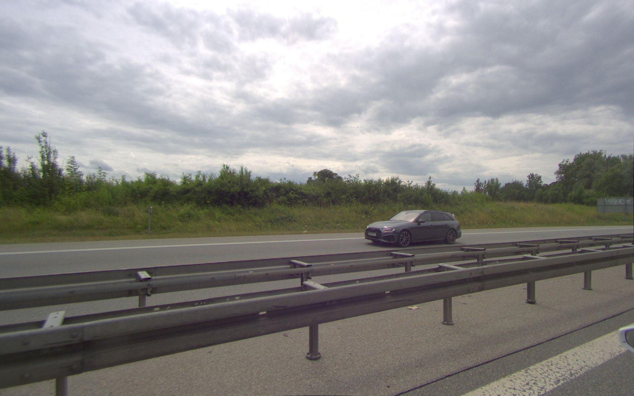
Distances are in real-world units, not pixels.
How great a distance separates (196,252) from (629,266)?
1191 centimetres

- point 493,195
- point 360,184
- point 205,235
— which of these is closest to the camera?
point 205,235

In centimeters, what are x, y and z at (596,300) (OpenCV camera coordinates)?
(444, 154, 521)

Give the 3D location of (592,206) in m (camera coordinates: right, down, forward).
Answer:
(43.50, 0.96, 51.81)

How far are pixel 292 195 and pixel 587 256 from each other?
19.9m

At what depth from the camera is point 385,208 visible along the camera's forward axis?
1077 inches

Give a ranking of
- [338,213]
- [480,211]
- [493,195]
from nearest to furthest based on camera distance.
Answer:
1. [338,213]
2. [480,211]
3. [493,195]

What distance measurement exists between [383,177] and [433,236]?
18.4 metres

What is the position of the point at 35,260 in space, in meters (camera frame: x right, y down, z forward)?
(-7.11, 1.45, 8.13)

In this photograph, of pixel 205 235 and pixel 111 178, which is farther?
pixel 111 178

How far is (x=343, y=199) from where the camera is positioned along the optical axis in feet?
87.7

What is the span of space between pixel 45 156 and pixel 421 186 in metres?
28.8

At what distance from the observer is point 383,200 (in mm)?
28526

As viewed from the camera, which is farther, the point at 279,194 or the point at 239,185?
the point at 279,194

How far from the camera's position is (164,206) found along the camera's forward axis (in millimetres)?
18809

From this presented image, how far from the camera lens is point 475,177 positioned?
139ft

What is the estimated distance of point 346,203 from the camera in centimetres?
2628

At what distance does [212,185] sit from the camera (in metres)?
21.1

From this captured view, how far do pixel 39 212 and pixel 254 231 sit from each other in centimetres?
1006

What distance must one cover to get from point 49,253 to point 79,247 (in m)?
1.03

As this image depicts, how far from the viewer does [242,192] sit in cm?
2216

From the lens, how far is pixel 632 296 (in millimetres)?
5349

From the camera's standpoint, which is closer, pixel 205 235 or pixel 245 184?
pixel 205 235
